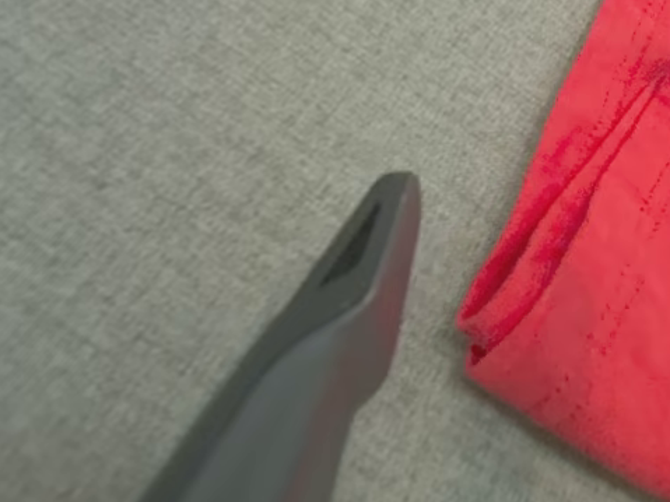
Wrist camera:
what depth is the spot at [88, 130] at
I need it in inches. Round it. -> I'd say 5 inches.
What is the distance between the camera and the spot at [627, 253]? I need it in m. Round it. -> Roughly 0.13 meters.
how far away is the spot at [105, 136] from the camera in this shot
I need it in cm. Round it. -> About 12 centimeters from the camera.
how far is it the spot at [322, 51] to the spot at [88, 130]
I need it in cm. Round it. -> The distance is about 4 centimeters.
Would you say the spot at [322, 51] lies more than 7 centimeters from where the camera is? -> Yes
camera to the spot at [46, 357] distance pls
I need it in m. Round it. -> I'd say 0.11 meters.
